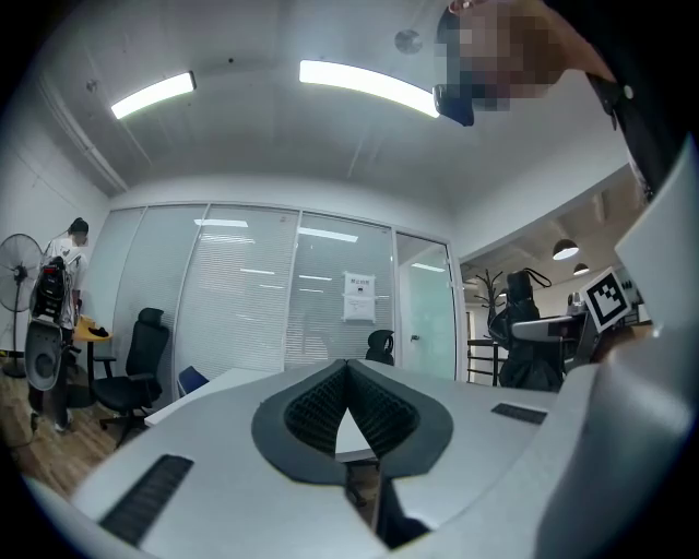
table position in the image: x=217, y=385
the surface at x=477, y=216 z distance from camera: 1.80 metres
